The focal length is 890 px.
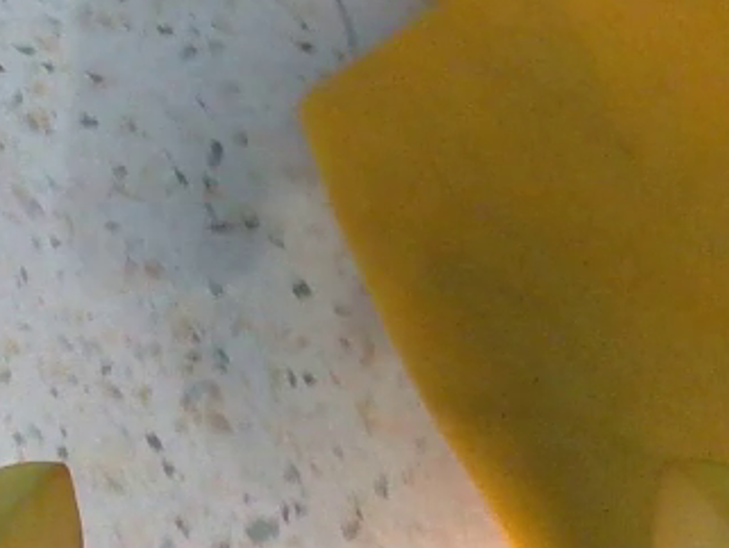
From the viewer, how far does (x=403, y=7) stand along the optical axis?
14.1 cm

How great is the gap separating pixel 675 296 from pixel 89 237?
9.0cm

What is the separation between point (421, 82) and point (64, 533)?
0.245 feet

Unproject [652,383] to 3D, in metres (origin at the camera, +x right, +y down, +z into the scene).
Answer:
(0.043, 0.016, 0.135)

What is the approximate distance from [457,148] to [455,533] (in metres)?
0.06

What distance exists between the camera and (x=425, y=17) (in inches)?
5.00

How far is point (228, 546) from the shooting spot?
0.15 meters

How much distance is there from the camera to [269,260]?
0.467 ft

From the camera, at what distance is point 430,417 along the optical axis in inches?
5.31

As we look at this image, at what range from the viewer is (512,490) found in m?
0.13

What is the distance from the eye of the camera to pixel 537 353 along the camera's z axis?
132 mm

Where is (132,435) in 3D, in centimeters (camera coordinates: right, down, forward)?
(-3.6, 2.5, 14.3)

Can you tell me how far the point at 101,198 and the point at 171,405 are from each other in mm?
34

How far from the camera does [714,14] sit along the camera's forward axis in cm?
12.6

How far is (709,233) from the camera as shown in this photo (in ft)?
0.44

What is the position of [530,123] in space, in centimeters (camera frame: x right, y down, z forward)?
(2.4, -2.2, 12.7)

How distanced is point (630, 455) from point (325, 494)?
0.05m

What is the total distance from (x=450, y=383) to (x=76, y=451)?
0.196 ft
